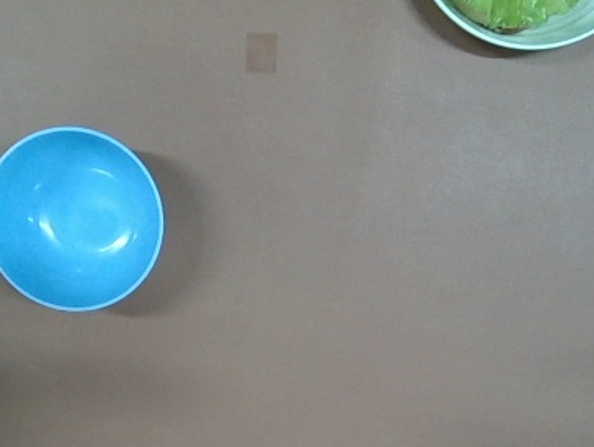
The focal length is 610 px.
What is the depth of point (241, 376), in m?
0.526
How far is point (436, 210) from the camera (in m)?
0.501
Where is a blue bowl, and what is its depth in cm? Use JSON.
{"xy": [71, 213], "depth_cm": 48.8}
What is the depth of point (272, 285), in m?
0.512
